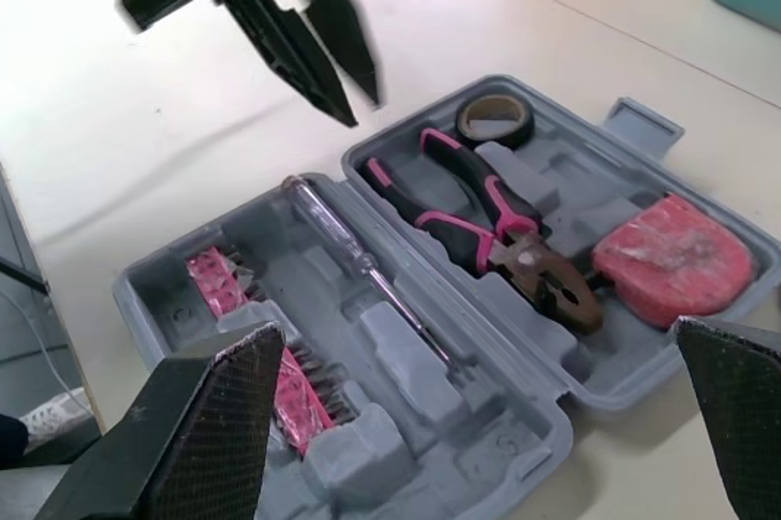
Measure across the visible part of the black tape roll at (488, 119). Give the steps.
True span ≈ 4.5 cm
Opposite edges: (456, 117), (533, 122)
Apparent span = sqrt((533 - 456)^2 + (122 - 117)^2) = 77 px
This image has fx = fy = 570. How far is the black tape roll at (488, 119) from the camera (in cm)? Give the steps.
Depth = focal length * true span / apparent span = 570 * 4.5 / 77 = 33.3 cm
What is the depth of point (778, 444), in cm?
7.2
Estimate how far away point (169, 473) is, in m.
0.06
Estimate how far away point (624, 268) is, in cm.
24.0
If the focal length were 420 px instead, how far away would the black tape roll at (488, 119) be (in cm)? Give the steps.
Depth = focal length * true span / apparent span = 420 * 4.5 / 77 = 24.5 cm
